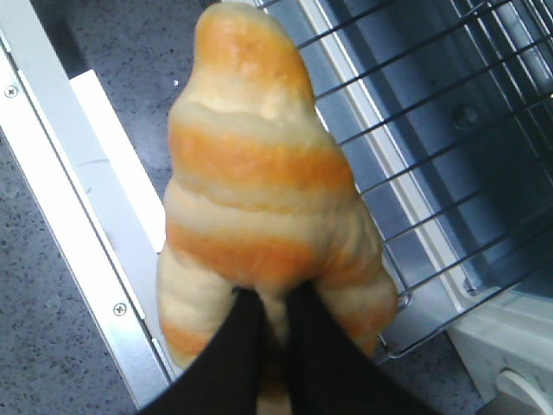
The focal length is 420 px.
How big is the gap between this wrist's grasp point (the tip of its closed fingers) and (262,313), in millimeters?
22

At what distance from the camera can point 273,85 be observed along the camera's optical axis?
0.111 m

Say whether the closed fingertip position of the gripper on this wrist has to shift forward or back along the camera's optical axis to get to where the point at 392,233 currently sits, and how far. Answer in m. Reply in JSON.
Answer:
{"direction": "forward", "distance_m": 0.102}

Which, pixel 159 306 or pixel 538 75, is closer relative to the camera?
pixel 159 306

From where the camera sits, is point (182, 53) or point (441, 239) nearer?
point (441, 239)

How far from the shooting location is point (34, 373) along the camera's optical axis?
0.740 ft

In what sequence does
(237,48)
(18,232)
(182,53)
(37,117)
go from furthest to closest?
(182,53), (18,232), (37,117), (237,48)

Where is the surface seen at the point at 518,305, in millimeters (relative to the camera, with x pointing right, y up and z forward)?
(103, -46, 183)

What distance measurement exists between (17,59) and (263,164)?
175 millimetres

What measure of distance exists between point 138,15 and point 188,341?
0.682 ft

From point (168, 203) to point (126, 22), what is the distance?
0.184 metres

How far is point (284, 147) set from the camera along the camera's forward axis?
0.340ft

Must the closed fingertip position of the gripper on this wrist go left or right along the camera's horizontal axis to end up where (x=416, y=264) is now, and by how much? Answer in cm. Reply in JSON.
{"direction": "right", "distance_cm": 7.0}

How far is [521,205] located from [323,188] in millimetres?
179

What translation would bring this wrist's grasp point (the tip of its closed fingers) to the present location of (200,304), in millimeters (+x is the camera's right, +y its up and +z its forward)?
(-22, 3, -3)

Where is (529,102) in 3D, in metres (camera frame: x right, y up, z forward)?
(0.144, 0.056, 0.247)

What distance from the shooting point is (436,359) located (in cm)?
25.6

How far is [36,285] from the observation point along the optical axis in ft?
0.754

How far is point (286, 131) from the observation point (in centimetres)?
10.7

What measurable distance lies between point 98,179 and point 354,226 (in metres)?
0.144

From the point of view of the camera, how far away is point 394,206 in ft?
0.724

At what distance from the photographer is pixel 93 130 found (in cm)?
21.1

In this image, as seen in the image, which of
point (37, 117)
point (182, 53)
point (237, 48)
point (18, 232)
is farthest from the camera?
point (182, 53)

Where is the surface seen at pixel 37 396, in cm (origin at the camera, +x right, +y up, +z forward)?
(-12.8, -10.4, 22.5)

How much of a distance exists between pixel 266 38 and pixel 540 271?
17.8 cm

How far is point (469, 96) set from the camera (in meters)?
0.245

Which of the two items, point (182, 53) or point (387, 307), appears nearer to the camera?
point (387, 307)
